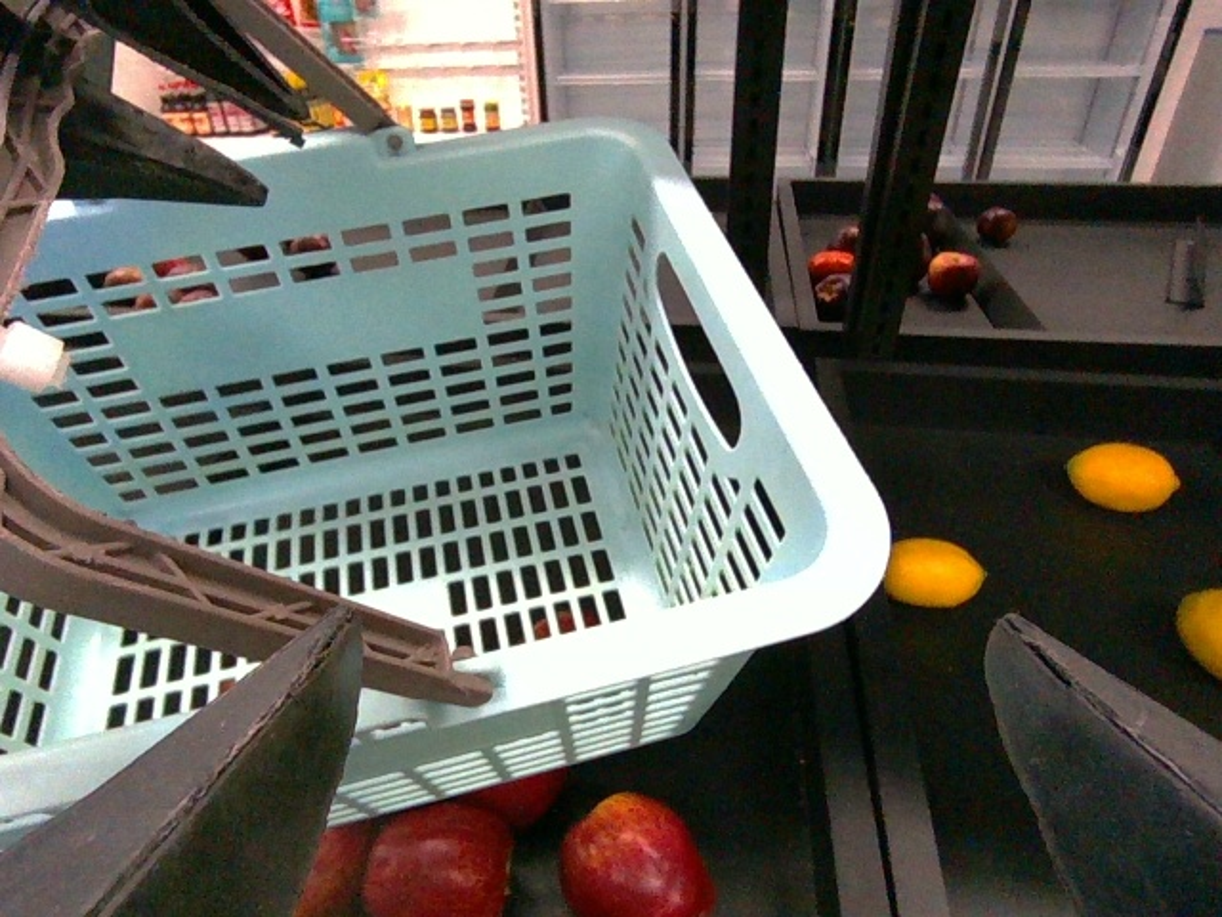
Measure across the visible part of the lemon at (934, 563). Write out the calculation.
Real size ≈ 5.5 cm
Endpoints: (934, 539), (934, 606)
Size in pixels = 606 − 539 = 67 px
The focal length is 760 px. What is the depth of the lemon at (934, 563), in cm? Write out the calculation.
Distance = focal length × real size ÷ size in pixels = 760 × 5.5 ÷ 67 = 62.4 cm
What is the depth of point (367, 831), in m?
0.420
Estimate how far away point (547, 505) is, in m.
0.485
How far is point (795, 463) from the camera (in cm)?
24.8
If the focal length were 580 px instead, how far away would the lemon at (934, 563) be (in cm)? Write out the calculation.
Distance = focal length × real size ÷ size in pixels = 580 × 5.5 ÷ 67 = 47.6 cm
